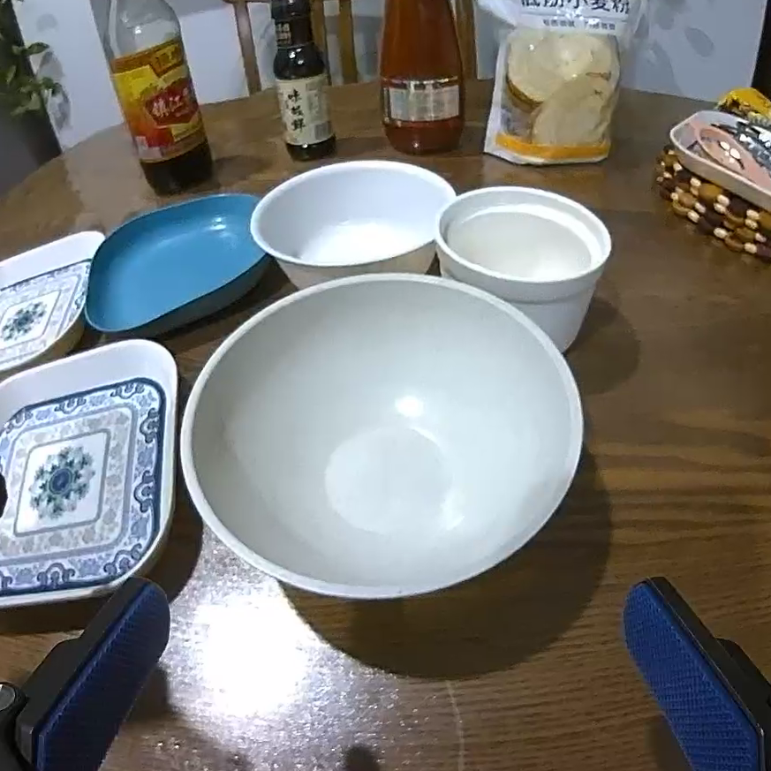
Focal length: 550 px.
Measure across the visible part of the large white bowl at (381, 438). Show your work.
True size ≈ 14.1 cm
Edge pixels: (181, 452), (582, 421)
Size in pixels = √((582 - 181)² + (452 - 421)²) = 402 px
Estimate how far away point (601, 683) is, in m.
0.178
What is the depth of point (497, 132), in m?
0.404
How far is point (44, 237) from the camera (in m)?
0.415
